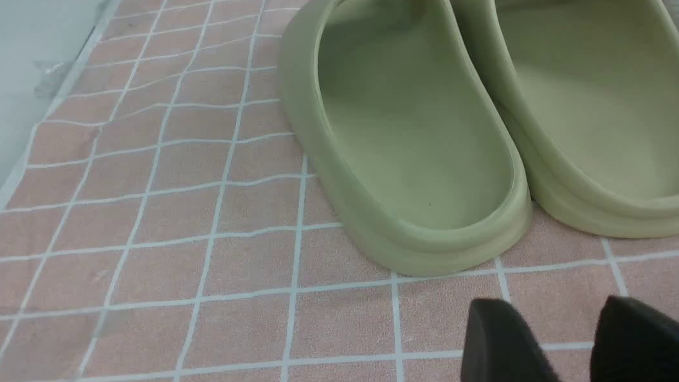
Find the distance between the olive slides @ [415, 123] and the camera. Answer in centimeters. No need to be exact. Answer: 32cm
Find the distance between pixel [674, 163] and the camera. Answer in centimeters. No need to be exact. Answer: 26cm
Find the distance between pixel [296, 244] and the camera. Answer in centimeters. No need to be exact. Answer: 30cm
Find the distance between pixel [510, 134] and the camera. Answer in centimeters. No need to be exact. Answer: 28cm
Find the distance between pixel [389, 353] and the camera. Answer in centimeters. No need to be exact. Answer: 24cm
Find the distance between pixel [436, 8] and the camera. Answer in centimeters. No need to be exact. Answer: 32cm
